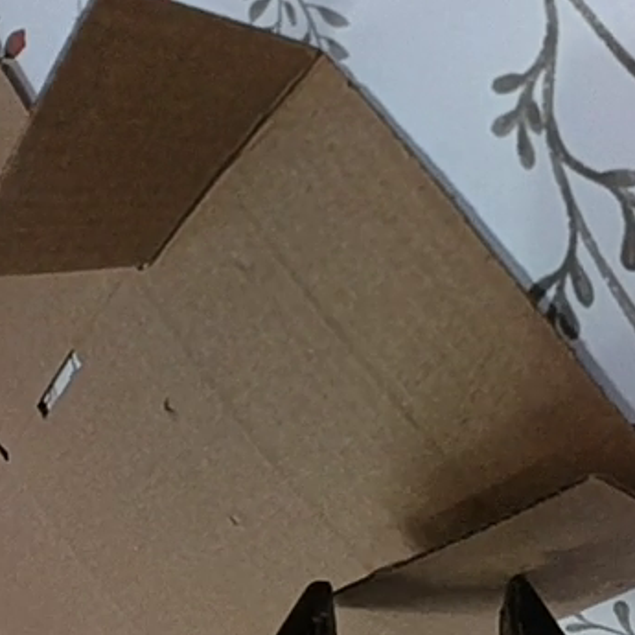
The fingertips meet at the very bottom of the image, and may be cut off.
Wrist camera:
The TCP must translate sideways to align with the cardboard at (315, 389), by 1.8 cm to the left.
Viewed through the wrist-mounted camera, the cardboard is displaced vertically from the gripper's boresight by 2.5 cm up.
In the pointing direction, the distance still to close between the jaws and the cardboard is 2.8 cm.
